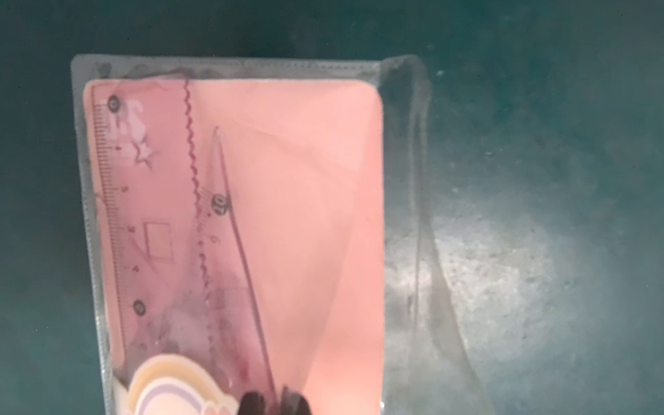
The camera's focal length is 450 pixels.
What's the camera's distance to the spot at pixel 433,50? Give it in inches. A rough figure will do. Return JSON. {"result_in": 5}
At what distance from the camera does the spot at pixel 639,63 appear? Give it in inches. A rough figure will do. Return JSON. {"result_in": 5}
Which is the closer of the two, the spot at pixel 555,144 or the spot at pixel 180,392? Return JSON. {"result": "spot at pixel 180,392"}
